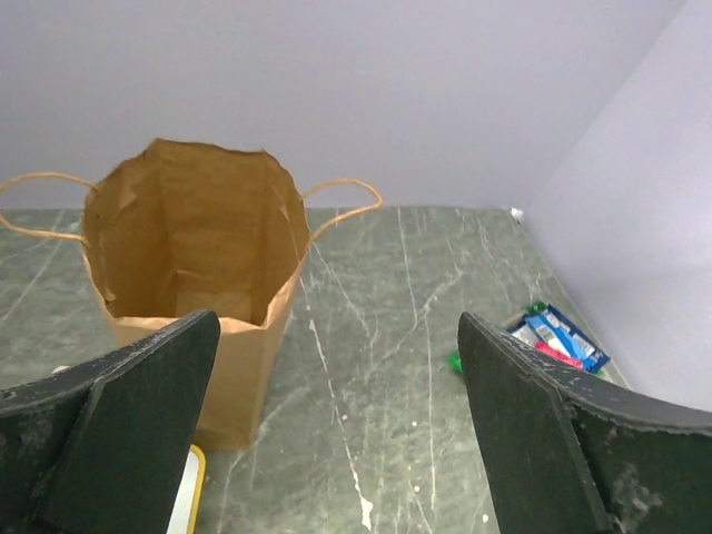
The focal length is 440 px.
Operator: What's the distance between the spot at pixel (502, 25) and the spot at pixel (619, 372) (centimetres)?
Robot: 69.8 centimetres
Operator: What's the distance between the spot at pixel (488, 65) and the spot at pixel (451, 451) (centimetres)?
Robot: 65.4 centimetres
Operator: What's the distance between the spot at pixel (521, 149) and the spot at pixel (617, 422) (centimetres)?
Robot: 100.6 centimetres
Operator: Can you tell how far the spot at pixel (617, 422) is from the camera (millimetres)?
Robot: About 61 millimetres from the camera.
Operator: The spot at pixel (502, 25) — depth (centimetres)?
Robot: 70.8 centimetres.
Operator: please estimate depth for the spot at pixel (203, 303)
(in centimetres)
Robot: It's 70.2 centimetres away.
